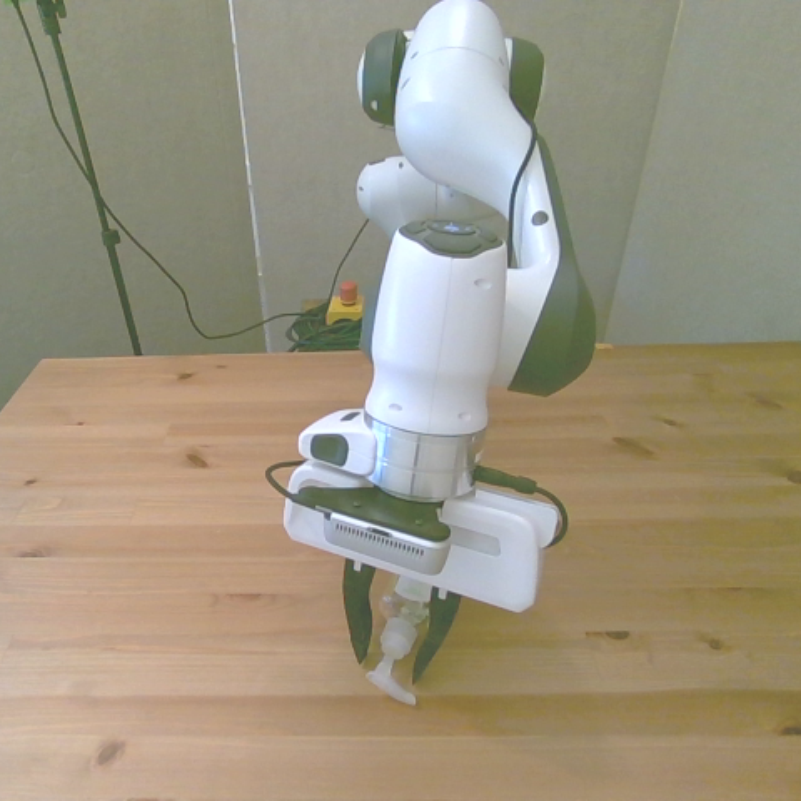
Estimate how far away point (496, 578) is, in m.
0.458
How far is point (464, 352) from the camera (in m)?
0.413
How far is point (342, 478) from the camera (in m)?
0.481
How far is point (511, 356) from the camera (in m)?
0.494
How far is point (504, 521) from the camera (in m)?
0.445
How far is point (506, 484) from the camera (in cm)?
45.2
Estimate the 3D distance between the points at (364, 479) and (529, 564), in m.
0.128
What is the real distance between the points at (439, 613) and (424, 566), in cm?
4.2
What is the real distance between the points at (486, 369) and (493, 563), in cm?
13.7
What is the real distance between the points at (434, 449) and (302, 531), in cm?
14.6
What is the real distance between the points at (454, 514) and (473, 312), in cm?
14.5
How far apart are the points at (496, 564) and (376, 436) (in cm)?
12.3
